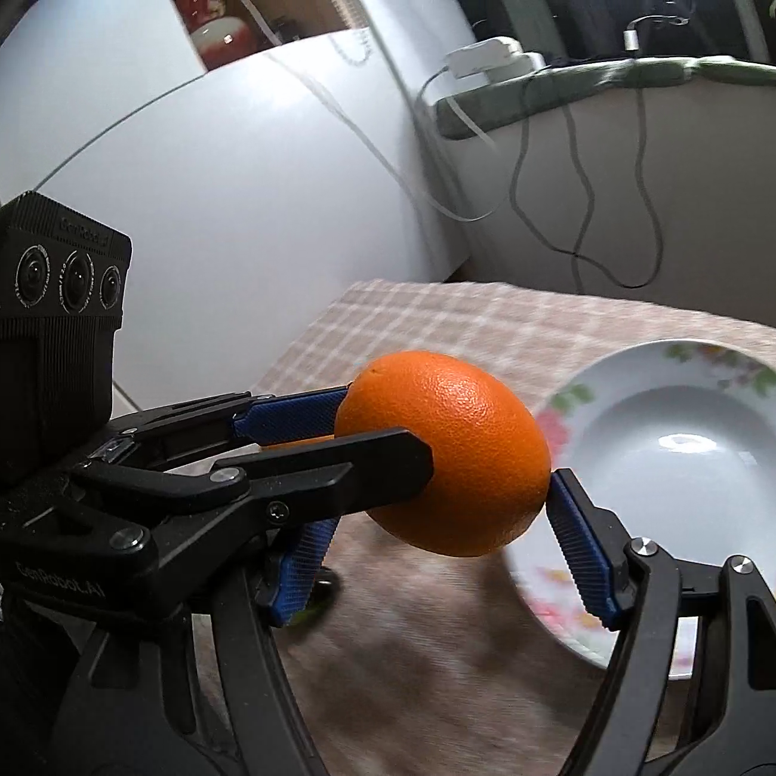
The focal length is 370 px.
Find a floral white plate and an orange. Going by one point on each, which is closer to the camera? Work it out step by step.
Floral white plate: pixel (686, 437), depth ≈ 17.2 cm
Orange: pixel (484, 494), depth ≈ 9.7 cm
Compare the depths: 9.7 < 17.2
Answer: orange
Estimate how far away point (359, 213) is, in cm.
52.2
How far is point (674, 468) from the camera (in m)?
0.166
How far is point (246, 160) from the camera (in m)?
0.368
